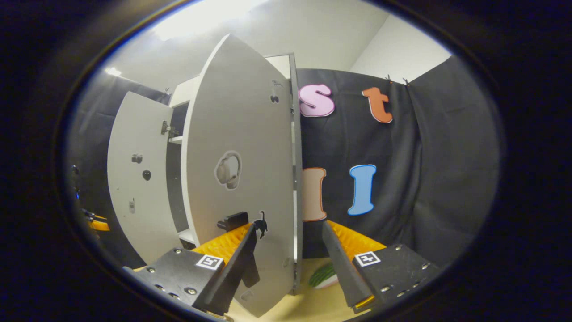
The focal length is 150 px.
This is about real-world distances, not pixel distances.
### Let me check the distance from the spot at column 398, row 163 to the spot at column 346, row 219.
Around 48.1cm.

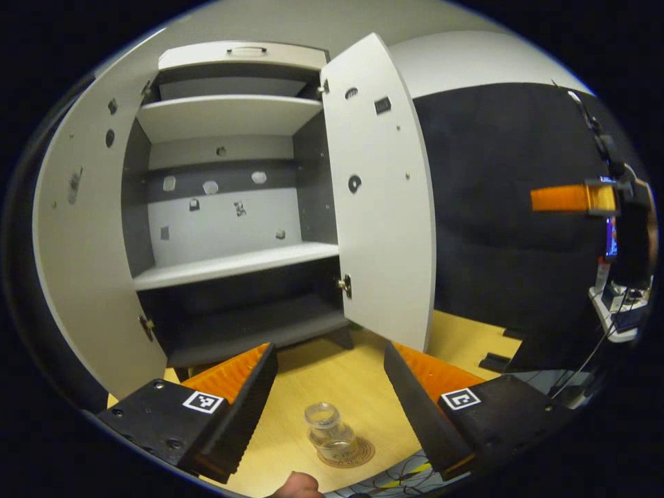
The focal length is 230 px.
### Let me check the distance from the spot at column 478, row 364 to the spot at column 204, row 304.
Around 78.2cm.

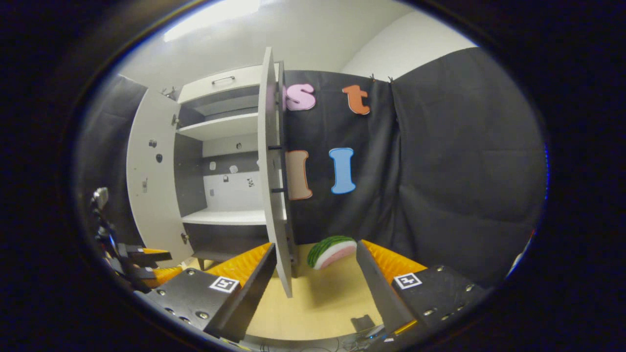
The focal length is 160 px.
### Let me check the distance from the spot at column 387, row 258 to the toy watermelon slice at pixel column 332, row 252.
Around 71.8cm.

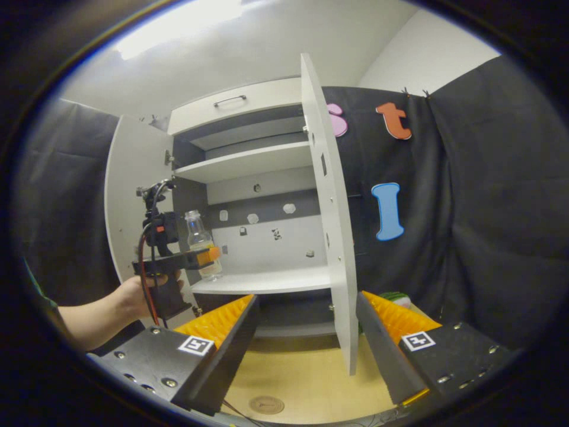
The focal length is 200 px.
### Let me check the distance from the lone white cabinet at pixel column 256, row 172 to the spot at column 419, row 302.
Around 124.0cm.

